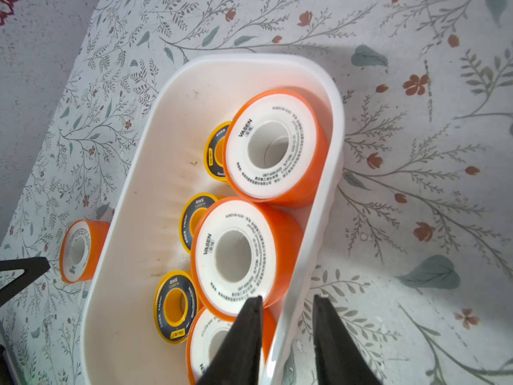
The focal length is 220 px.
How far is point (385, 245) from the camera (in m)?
0.151
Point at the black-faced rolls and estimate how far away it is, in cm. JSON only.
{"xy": [161, 300], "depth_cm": 20.0}
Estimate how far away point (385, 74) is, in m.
0.172
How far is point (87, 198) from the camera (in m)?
0.326
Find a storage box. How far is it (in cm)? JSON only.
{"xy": [137, 214], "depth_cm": 18.3}
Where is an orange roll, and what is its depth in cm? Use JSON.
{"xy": [237, 156], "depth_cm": 15.3}
